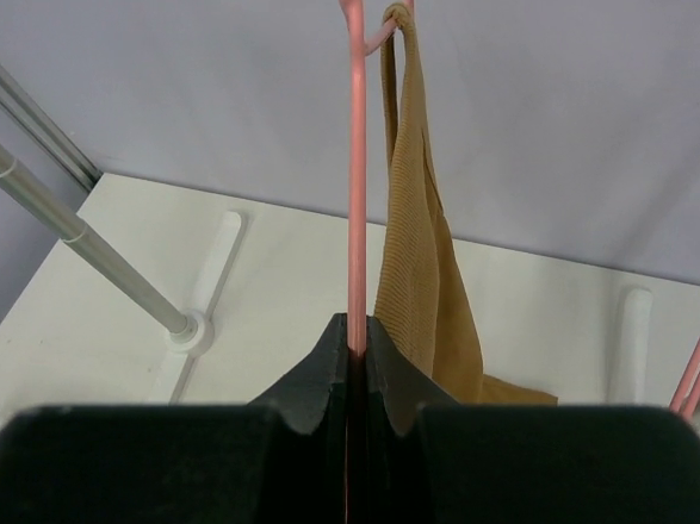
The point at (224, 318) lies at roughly six hundred nineteen millimetres from the camera.
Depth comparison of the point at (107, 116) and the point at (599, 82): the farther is the point at (107, 116).
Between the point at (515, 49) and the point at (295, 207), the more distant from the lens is the point at (295, 207).
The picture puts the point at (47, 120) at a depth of six hundred eighty-one millimetres.
